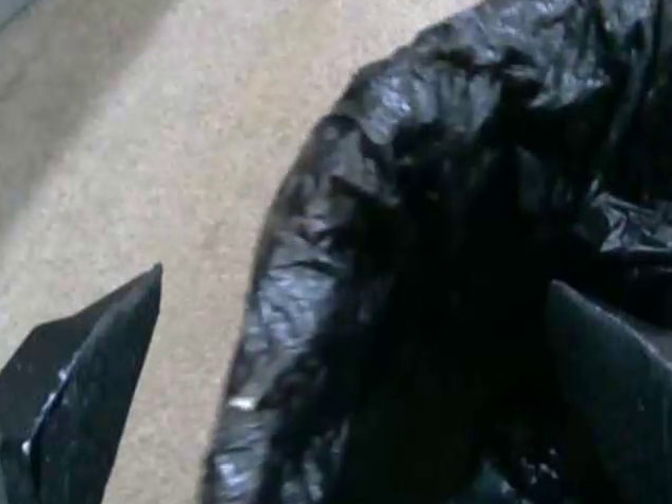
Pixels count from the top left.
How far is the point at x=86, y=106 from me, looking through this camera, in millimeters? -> roughly 443 mm
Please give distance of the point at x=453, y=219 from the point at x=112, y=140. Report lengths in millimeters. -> roughly 357 mm
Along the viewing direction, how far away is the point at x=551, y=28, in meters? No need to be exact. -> roughly 0.15 m
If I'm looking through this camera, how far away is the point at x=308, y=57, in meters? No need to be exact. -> roughly 0.50 m
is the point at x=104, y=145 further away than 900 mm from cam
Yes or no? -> no
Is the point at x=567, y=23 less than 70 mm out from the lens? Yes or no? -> no
